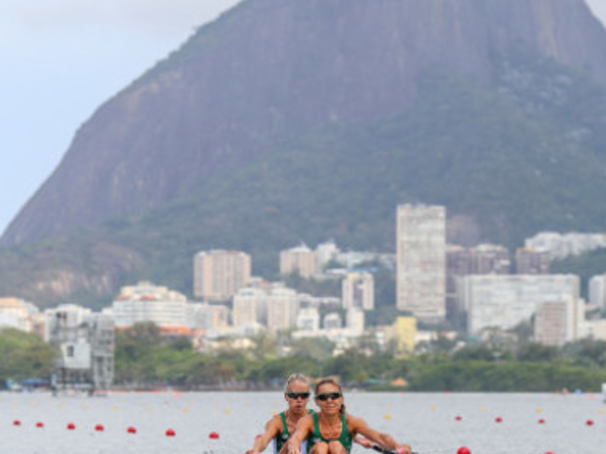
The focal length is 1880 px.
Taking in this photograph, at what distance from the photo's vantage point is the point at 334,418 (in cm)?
3283

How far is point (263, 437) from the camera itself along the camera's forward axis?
3464 cm

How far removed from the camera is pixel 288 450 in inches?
1314

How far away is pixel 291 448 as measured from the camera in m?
32.9

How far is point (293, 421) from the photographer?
115 feet

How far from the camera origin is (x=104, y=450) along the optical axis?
66883mm

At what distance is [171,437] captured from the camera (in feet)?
254

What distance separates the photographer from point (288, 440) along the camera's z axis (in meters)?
34.3

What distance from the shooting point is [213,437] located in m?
74.9
